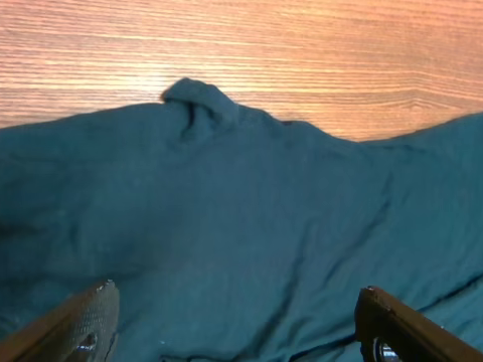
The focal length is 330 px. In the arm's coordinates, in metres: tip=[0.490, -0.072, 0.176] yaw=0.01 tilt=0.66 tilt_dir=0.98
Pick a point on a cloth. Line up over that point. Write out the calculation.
Cloth: at (242, 215)
Where the gripper would land: (147, 238)
Gap right in the image ≈ 0.082 m
Gap up in the image ≈ 0.018 m
Image right, in the arm's axes = (cos(yaw), sin(yaw)) = (cos(0.01), sin(0.01)) = (1.000, 0.010)
Image up, in the arm's axes = (-sin(yaw), cos(yaw)) = (-0.010, 1.000)
Move = gap right * image right + gap up * image up = 0.082 * (1.000, 0.010) + 0.018 * (-0.010, 1.000) = (0.082, 0.019) m
Goal = tip + move = (0.490, -0.072) + (0.082, 0.019) = (0.572, -0.053) m
Length of the move = sqrt(0.082^2 + 0.019^2) = 0.084 m
Already lined up (within 0.02 m)? 0.084 >= 0.02, so no
